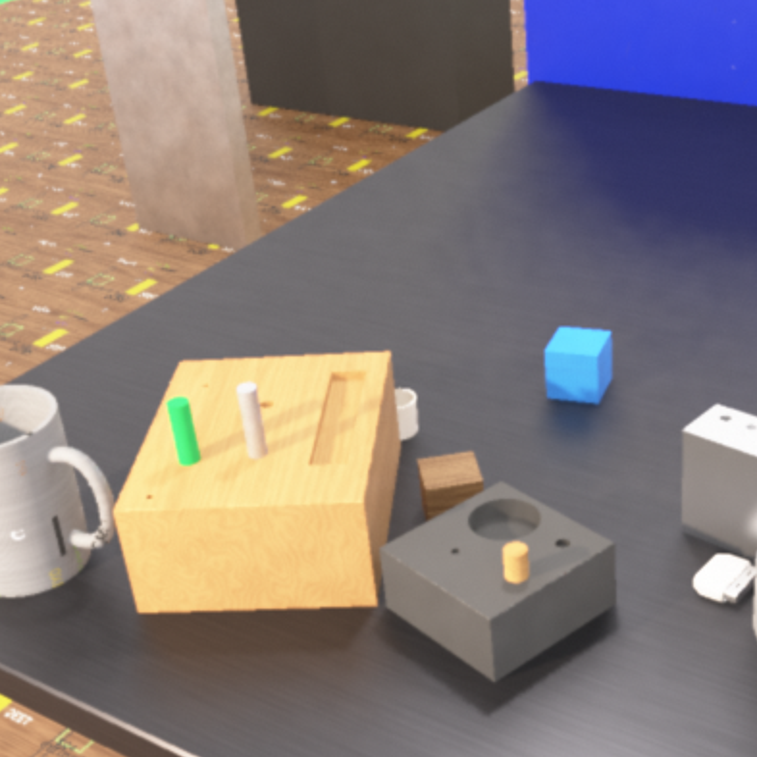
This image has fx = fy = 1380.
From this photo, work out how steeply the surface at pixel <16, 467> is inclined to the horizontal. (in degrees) 90
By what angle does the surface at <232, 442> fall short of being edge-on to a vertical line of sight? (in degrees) 90
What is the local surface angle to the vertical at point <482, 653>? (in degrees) 0
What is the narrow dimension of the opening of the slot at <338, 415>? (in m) 0.025
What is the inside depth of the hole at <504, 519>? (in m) 0.014
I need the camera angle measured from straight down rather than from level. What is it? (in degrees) 62
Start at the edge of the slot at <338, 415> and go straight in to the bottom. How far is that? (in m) 0.007
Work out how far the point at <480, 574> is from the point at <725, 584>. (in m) 0.152
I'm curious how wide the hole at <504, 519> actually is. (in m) 0.045
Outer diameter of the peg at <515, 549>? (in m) 0.014
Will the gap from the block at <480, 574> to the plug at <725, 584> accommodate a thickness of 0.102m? no
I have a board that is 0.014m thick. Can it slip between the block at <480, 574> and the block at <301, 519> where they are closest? no
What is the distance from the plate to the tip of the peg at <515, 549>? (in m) 0.018
